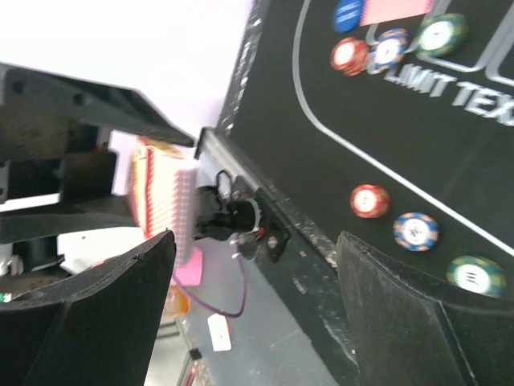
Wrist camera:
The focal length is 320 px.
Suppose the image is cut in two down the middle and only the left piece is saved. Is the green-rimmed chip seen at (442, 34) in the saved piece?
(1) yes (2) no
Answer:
(2) no
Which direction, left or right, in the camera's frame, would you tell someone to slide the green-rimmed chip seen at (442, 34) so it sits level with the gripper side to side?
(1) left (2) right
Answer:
(1) left
